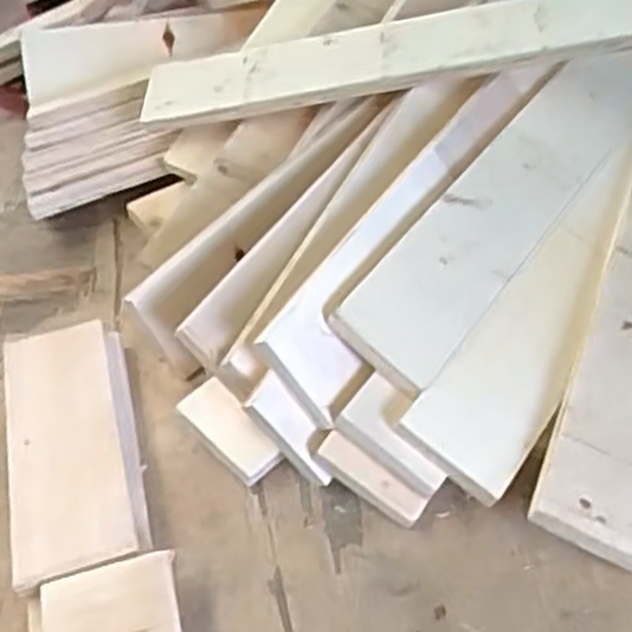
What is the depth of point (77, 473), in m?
0.547
